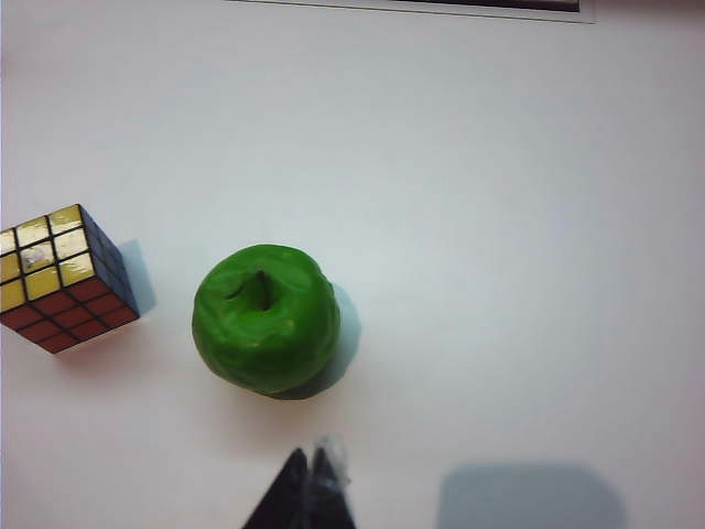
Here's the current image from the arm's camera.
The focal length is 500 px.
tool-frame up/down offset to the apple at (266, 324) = Down by 7.4 cm
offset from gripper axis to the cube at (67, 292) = Left by 15.6 cm; down by 7.8 cm
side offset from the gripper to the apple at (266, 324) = Left by 4.0 cm
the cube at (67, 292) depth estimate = 27.9 cm
